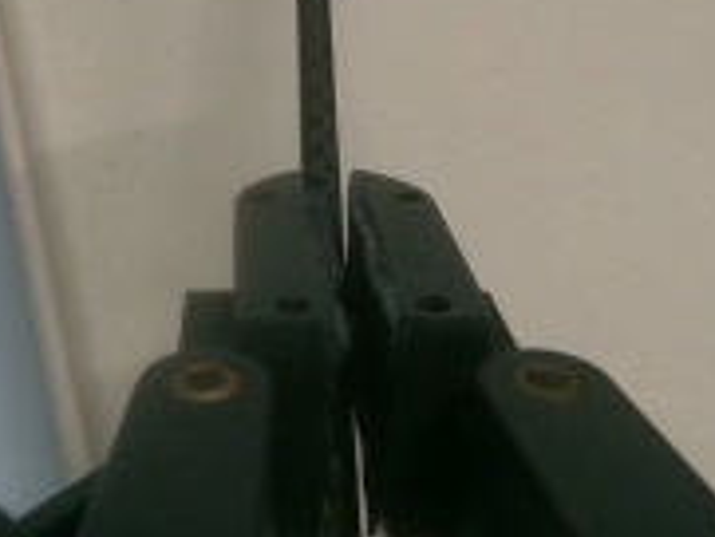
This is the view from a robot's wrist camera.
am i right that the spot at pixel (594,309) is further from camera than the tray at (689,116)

No.

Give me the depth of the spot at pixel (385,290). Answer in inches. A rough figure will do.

I'd estimate 3 in.

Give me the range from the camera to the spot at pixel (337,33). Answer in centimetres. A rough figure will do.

That's 17 cm.

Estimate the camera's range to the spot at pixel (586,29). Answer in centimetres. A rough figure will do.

20 cm from the camera.

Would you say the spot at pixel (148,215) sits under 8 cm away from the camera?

No.

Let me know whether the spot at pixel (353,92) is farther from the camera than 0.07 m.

Yes.

